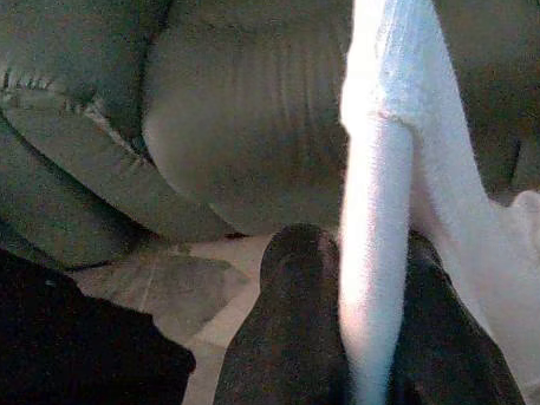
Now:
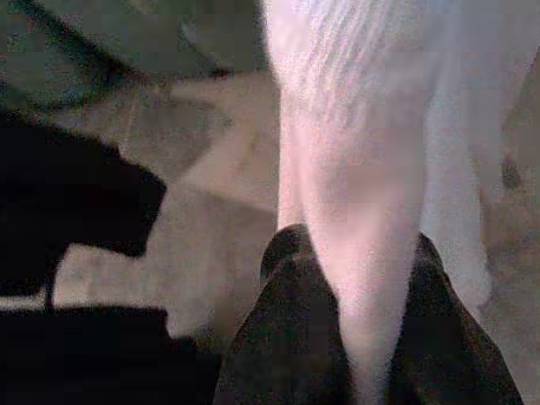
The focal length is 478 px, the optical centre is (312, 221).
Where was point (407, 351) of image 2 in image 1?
on the gripper
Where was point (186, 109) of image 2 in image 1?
[203, 268]
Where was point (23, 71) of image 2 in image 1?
[55, 237]
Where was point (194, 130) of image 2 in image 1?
[211, 288]
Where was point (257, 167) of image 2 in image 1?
hidden
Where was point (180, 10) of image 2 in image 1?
[212, 190]
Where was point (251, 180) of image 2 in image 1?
hidden
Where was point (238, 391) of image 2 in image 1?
on the gripper
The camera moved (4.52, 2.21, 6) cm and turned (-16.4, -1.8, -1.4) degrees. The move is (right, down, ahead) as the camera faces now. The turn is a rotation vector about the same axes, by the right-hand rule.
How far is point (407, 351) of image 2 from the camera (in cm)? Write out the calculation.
In image 1: it moves with the camera, so can't triangulate
Estimated depth ≈ 5.9 cm
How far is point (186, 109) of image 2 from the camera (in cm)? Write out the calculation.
In image 1: (203, 268)
Lens distortion: small
Corrected for the turn = (203, 268) rotated by (16.4, 1.8, 1.4) degrees = (218, 128)
Shift in x = 218 - 186 = 32 px
Pixels from centre = 218 - 312 = -94 px
Depth = (focal length · move right - pixels from centre · move ahead) / shift = (478 · 4.52 - (-94) · 6) / 32 = (2160.56 - (-564)) / 32 = 2724.56 / 32 = 85.1 cm
